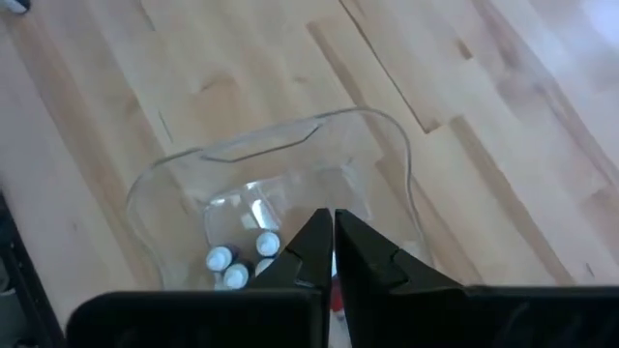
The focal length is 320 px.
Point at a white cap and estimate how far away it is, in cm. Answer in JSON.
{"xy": [267, 242], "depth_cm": 24.3}
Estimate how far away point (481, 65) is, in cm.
31.1
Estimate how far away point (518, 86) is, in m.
0.309
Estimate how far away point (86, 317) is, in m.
0.035
